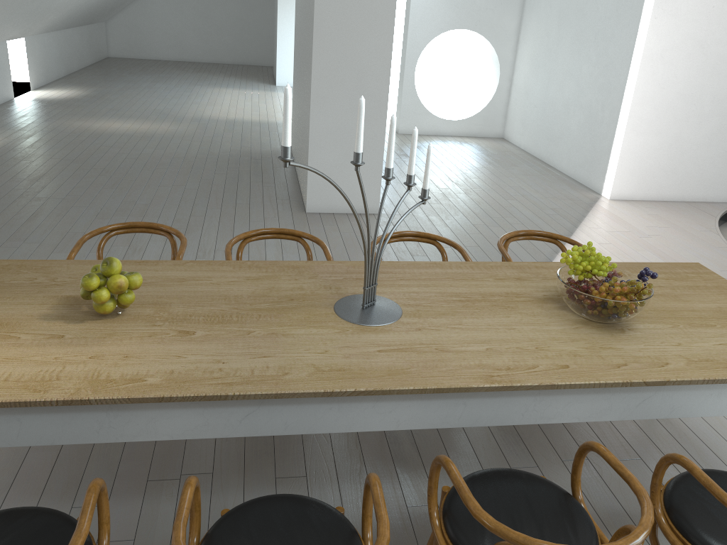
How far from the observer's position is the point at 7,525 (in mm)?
1731

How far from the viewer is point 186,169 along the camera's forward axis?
7067mm

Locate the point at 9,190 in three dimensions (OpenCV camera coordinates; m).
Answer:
(-3.35, -0.60, 5.95)

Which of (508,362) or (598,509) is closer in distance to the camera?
(508,362)

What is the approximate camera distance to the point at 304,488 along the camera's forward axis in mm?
2621

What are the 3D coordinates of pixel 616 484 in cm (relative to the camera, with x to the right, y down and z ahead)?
(112, 102, 278)

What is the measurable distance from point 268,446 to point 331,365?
102 cm

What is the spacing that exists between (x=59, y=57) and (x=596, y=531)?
13759mm

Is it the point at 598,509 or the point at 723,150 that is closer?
the point at 598,509

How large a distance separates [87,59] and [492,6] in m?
10.2

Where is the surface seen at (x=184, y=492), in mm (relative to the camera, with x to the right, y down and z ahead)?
(-458, 612, 1609)

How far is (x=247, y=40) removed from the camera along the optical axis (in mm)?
17505

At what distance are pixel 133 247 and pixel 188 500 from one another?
3.63m

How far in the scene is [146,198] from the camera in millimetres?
6028

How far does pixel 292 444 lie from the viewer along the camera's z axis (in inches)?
113

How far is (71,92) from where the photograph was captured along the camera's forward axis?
37.1 feet

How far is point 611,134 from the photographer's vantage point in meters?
7.15

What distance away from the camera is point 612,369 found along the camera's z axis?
214 cm

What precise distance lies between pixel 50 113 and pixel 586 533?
9.72m

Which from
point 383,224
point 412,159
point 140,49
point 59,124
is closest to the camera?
point 412,159

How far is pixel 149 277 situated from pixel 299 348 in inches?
32.2

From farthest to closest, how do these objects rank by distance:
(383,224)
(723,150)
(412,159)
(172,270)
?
1. (723,150)
2. (383,224)
3. (172,270)
4. (412,159)
